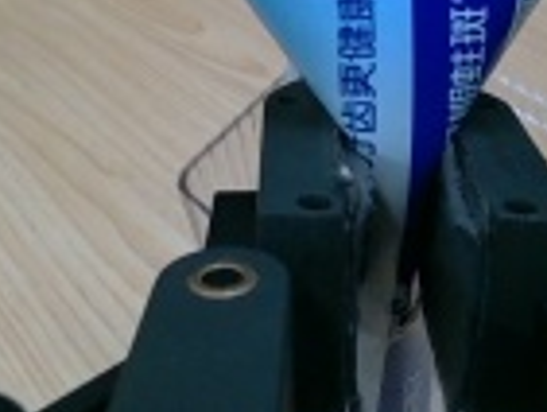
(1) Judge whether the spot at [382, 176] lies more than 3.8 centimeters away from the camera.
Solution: Yes.
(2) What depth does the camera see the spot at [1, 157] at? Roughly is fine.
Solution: The spot at [1, 157] sits about 40 centimeters away.
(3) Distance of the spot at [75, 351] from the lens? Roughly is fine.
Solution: The spot at [75, 351] sits about 34 centimeters away.
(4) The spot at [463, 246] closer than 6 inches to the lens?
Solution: Yes.
